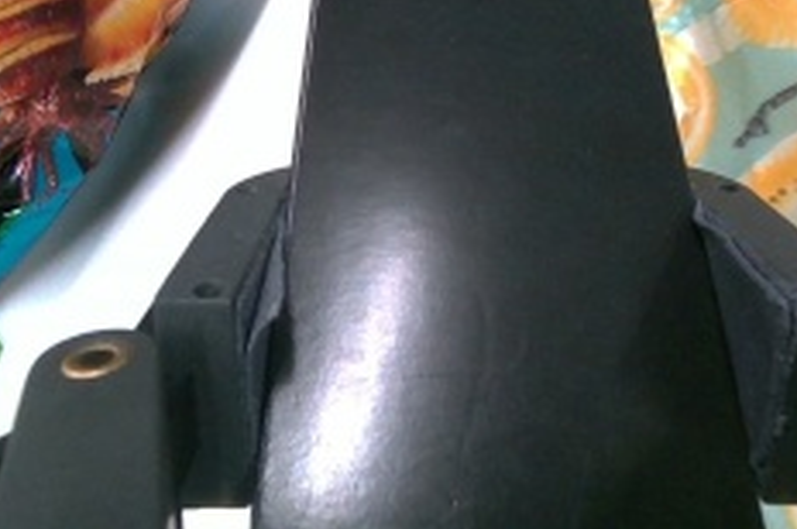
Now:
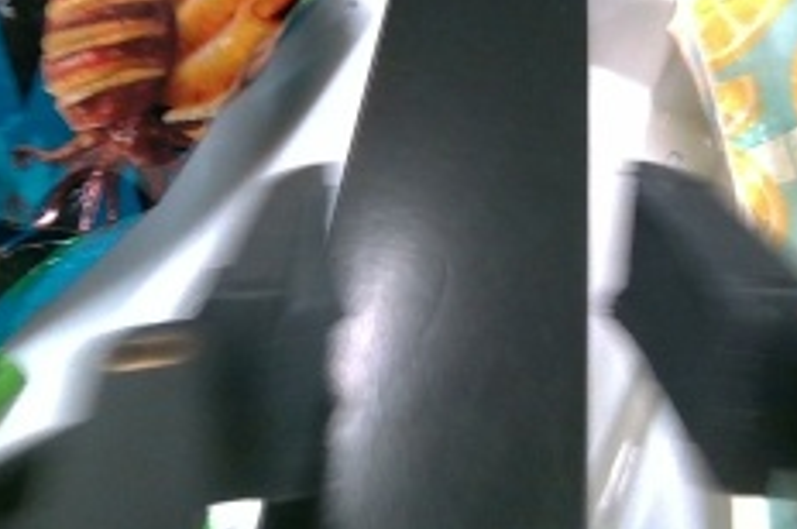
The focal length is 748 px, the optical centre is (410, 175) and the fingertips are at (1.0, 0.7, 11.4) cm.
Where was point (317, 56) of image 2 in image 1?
out of view
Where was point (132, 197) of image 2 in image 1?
[70, 162]
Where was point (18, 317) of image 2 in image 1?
out of view
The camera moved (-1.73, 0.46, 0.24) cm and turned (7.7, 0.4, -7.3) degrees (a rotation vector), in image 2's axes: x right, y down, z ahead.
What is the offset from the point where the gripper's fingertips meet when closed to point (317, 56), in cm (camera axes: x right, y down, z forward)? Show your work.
Same point in image 1: out of view, so can't triangulate
Estimated depth ≈ 23.9 cm
Right of the camera = (x - centre x) · depth / focal length = (317 - 410) · 23.9 / 748 = -3.0 cm
Down from the camera = (y - centre y) · depth / focal length = (56 - 175) · 23.9 / 748 = -3.8 cm
From the fingertips = (right, down, depth) - fingertips = (-3.0, -3.8, 23.9) - (1.0, 0.7, 11.4) = (-4.0, -4.5, 12.5) cm
Between the fingers? no
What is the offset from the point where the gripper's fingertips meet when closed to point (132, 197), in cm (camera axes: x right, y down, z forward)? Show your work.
Same point in image 1: (70, 162)
Lens distortion: small
With the camera's turn undone = (70, 162) rotated by (-7.7, -0.4, 7.3) degrees = (61, 219)
Parallax in x = 61 - 132 = -71 px
Pixels from centre = 61 - 410 = -349 px
Depth = (focal length · move right - pixels from centre · move ahead) / parallax = (748 · (-1.73) - (-349) · 0.24) / (-71) = (-1294.04 - (-83.76)) / (-71) = -1210.28 / (-71) = 17.0 cm
Right of the camera = (x - centre x) · depth / focal length = (132 - 410) · 17.0 / 748 = -6.3 cm
Down from the camera = (y - centre y) · depth / focal length = (197 - 175) · 17.0 / 748 = 0.5 cm
From the fingertips = (right, down, depth) - fingertips = (-6.3, 0.5, 17.0) - (1.0, 0.7, 11.4) = (-7.3, -0.2, 5.6) cm
Between the fingers? no
